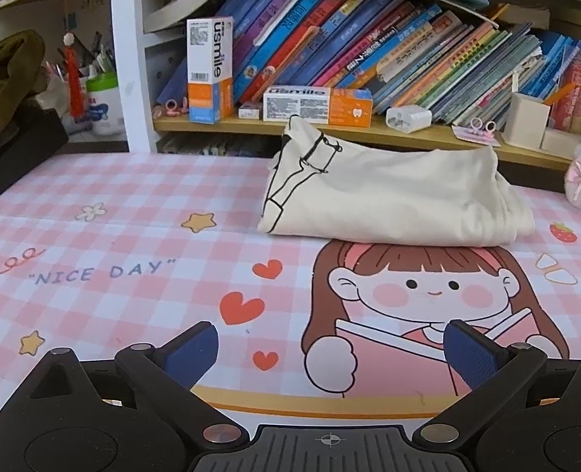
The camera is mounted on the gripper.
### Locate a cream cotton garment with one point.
(381, 198)

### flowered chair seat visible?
No.

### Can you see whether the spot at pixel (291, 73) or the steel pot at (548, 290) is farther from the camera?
Can't see any steel pot.

